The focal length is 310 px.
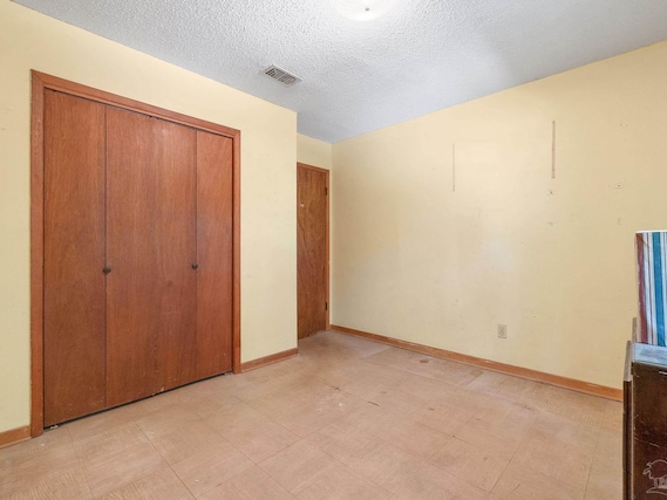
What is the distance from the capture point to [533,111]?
2.58 m

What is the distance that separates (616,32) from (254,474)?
336cm

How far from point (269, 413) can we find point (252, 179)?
1963 mm

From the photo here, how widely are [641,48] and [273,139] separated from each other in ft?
9.50

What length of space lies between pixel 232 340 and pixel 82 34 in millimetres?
2441

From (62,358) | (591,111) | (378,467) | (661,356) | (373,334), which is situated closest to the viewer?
(661,356)

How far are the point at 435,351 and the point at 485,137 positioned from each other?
7.11 ft

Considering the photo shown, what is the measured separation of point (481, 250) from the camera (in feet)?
9.47

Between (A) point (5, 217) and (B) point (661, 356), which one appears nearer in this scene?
(B) point (661, 356)

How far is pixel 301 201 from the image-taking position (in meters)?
3.92

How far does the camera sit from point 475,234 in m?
2.92

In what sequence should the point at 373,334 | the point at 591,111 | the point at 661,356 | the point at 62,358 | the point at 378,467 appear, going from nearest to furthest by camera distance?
the point at 661,356 < the point at 378,467 < the point at 62,358 < the point at 591,111 < the point at 373,334

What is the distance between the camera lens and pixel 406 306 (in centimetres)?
346

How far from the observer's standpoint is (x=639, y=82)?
2.14 m

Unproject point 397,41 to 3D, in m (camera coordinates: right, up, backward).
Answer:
(0.43, 1.40, -2.05)

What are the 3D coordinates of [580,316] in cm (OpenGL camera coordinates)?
(193, -52, -238)

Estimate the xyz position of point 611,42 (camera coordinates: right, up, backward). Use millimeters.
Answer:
(1873, 1398, -2058)

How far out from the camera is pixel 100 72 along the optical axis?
6.71ft

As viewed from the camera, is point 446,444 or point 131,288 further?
point 131,288

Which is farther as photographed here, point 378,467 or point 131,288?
point 131,288

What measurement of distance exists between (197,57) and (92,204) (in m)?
1.29

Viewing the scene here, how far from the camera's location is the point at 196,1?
1736 mm

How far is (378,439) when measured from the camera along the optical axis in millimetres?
1798
